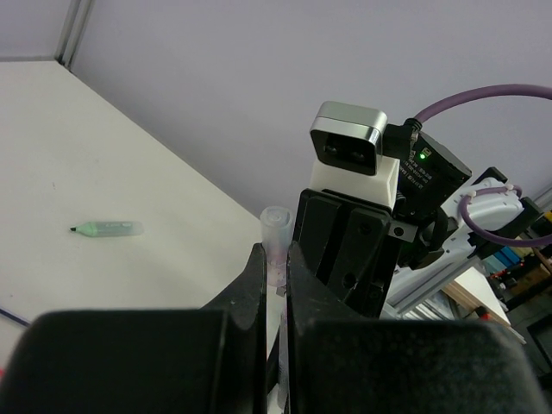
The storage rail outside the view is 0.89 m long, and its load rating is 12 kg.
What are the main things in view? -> Green marker, pale held object, black gripper fingers, robot arm, camera, purple cable, table
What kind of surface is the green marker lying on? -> A plain white tabletop
Which of these is closer to the viewer: the point near [274, 235] or the green capped pen near [108, 228]? -> the point near [274, 235]
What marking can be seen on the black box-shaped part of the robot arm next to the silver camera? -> It has small pale printed lettering and a glowing green light.
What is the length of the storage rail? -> The storage rail is 0.89 m long.
which of the spot at [386, 219] and the spot at [17, 223] does the camera see from farther away -> the spot at [17, 223]
